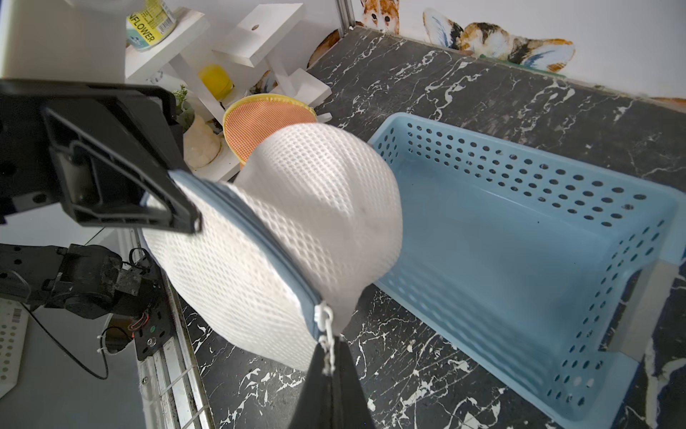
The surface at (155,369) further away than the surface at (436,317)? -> Yes
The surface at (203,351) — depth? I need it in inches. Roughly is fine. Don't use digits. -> Fifteen inches
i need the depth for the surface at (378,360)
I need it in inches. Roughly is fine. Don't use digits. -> Twelve inches
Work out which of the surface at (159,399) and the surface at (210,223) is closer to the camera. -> The surface at (210,223)
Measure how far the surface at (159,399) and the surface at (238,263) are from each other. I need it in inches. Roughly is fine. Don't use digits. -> Sixteen inches
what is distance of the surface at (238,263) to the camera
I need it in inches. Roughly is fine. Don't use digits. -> Five inches
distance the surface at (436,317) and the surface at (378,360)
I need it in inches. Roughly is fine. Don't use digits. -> Three inches
